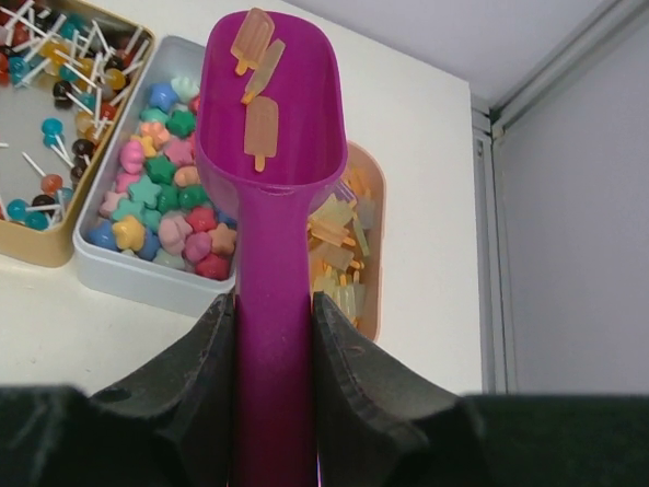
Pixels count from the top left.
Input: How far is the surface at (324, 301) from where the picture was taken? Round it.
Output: approx. 14 centimetres
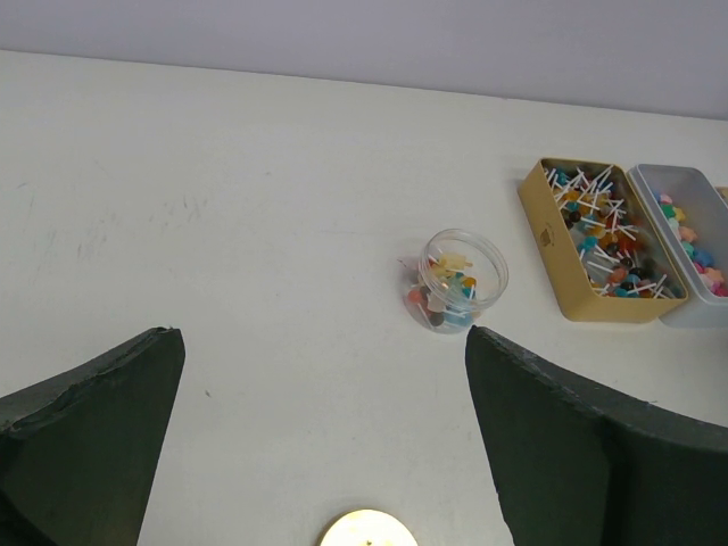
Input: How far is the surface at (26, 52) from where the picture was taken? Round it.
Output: approx. 57 centimetres
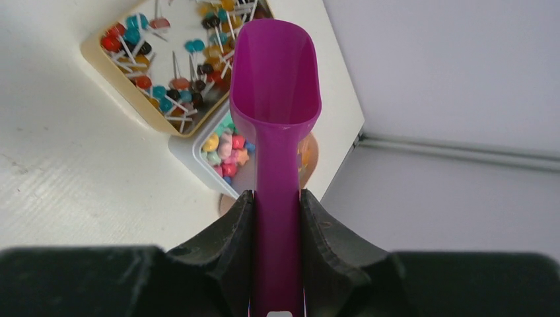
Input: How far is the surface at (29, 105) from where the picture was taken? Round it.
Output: approx. 23 centimetres
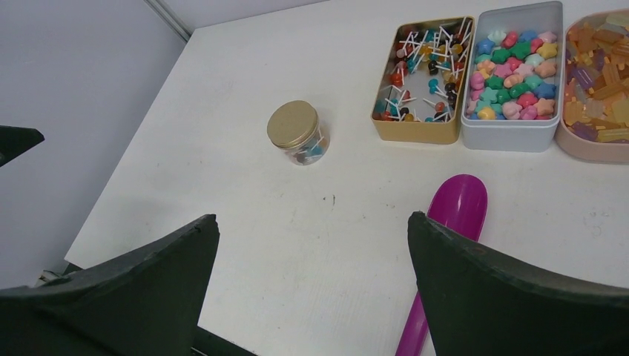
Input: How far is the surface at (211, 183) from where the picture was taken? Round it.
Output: approx. 61 centimetres
